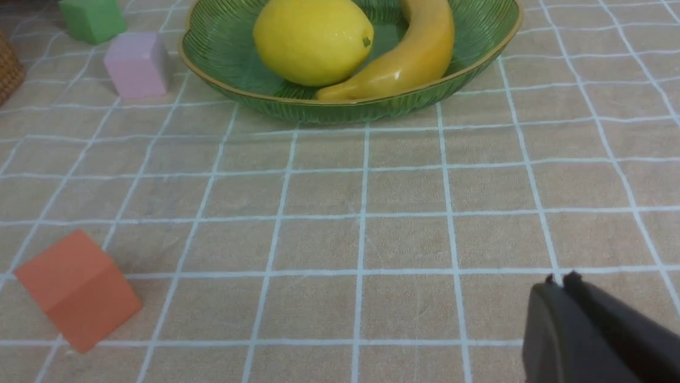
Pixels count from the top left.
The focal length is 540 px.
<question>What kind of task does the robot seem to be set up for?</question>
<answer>Picking up and placing tabletop objects</answer>
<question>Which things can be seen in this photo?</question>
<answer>A green dish holding a yellow lemon and a banana, some colored blocks, part of a brown woven-looking object, a checked cloth and a dark gripper tip.</answer>
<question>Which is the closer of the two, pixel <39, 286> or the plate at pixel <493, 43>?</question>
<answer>pixel <39, 286></answer>
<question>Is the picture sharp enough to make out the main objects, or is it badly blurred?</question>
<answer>It is sharp enough to make out the main objects clearly.</answer>
